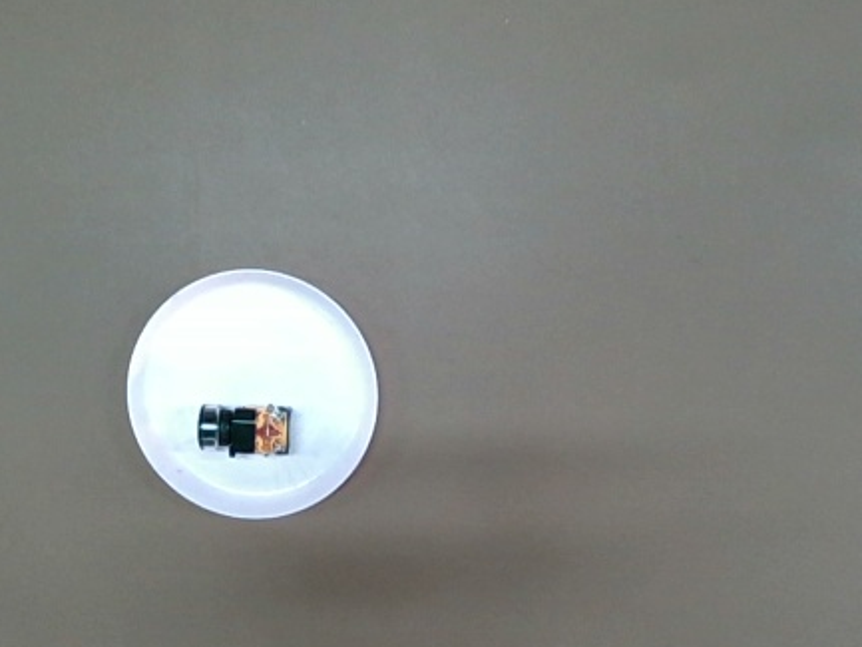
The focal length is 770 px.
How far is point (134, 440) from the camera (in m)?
0.59
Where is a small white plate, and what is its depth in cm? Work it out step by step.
Position in the image: (245, 337)
Edges: (128, 394), (377, 394)
Size in pixels = 377 - 128 = 249 px
Physical size: about 18.5 cm
Depth = focal length * physical size / size in pixels = 770 * 18.5 / 249 = 57.2 cm
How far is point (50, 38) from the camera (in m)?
0.55
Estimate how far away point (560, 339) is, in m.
0.58
